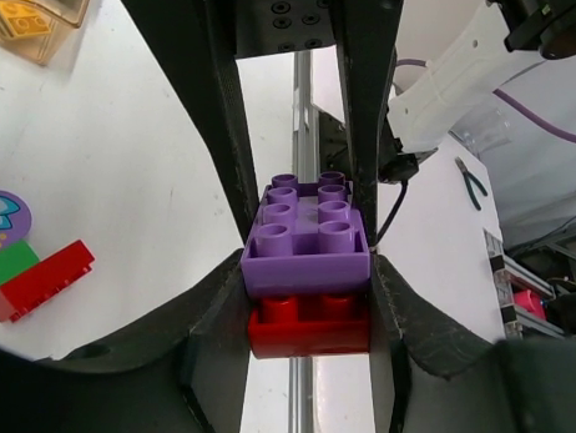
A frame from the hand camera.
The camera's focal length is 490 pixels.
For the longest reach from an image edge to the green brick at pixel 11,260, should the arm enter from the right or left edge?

right

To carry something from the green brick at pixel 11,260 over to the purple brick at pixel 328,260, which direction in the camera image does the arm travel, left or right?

right

